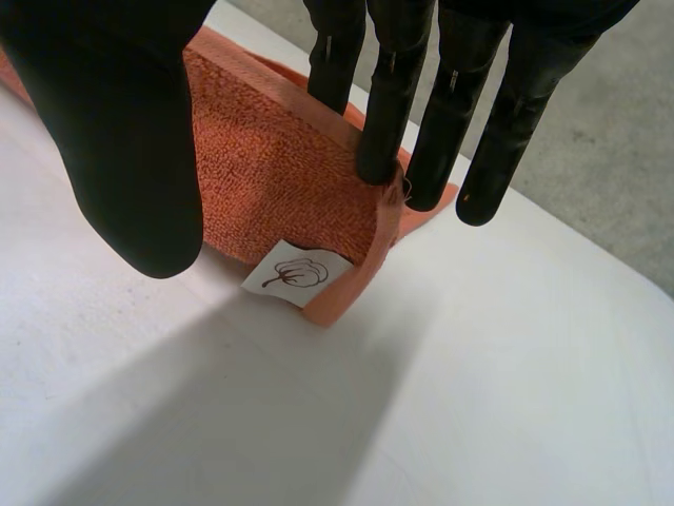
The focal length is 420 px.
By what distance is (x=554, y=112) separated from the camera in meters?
0.565

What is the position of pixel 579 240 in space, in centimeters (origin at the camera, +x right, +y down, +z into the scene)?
(34.1, -1.2, 57.0)

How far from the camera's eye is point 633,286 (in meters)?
0.530

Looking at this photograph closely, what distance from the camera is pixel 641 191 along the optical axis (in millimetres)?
551

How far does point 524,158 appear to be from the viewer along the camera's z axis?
0.602 metres

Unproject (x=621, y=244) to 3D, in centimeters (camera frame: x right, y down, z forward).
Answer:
(41.0, -0.8, 58.4)

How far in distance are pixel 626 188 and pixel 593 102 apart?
0.124 metres

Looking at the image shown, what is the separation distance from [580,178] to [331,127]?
0.531 meters

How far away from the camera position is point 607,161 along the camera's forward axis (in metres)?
0.557

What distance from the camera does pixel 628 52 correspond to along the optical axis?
50.8 cm

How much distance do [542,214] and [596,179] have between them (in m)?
0.085

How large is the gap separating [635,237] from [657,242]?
0.086 ft

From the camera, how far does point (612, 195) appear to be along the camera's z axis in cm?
56.8

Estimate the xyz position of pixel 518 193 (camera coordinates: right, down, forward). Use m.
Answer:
(0.272, -0.082, 0.607)

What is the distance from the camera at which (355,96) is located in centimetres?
62.4

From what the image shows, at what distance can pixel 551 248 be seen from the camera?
51.5 centimetres

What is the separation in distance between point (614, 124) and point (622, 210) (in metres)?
0.117

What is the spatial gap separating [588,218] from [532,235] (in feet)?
0.467
